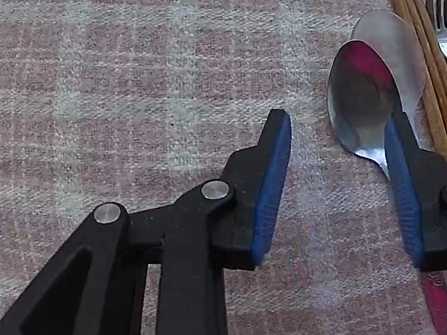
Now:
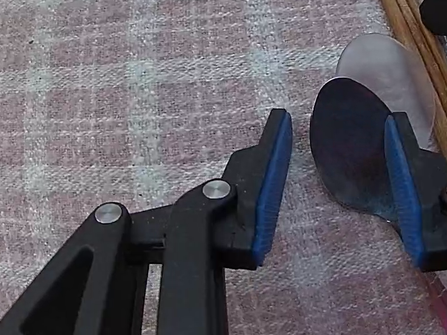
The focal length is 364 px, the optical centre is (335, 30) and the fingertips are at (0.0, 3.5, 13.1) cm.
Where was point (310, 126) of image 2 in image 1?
[325, 79]
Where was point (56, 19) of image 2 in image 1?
out of view
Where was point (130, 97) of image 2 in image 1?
[170, 37]
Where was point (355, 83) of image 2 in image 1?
[365, 46]
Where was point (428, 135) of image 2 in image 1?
[417, 101]
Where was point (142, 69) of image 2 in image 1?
[184, 14]
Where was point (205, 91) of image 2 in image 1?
[239, 40]
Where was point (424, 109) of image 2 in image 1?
[416, 78]
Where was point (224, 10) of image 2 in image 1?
out of view
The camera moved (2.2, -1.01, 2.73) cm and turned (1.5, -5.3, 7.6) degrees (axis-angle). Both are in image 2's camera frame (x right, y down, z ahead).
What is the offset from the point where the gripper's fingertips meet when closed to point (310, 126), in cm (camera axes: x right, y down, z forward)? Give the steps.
Match in image 1: (325, 79)
Lens distortion: small
Corrected for the turn = (325, 79) rotated by (-1.5, 5.3, -7.6) degrees = (366, 88)
Shift in x = 366 - 310 = 56 px
Pixels from centre = 366 - 335 = 31 px
Depth = (focal length * move right - pixels from centre * move ahead) / shift = (364 * 2.2 - 31 * 2.73) / 56 = (800.8 - 84.63) / 56 = 716.17 / 56 = 12.8 cm
Right of the camera = (x - centre x) * depth / focal length = (310 - 335) * 12.8 / 364 = -0.9 cm
Down from the camera = (y - centre y) * depth / focal length = (126 - 30) * 12.8 / 364 = 3.4 cm
Offset = (right, down, depth) - fingertips = (-0.9, 3.4, 12.8) - (0.0, 3.5, 13.1) = (-0.9, -0.1, -0.3) cm
Would the fingertips close on that exact spot? yes
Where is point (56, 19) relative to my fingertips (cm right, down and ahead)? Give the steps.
Match in image 1: out of view, so can't triangulate
Estimated depth ~ 12.1 cm
Right of the camera ~ -11.8 cm
Down from the camera ~ -0.5 cm
Offset = (right, down, depth) - fingertips = (-11.8, -0.5, 12.1) - (0.0, 3.5, 13.1) = (-11.8, -4.0, -1.0) cm
Would the fingertips close on that exact spot? no
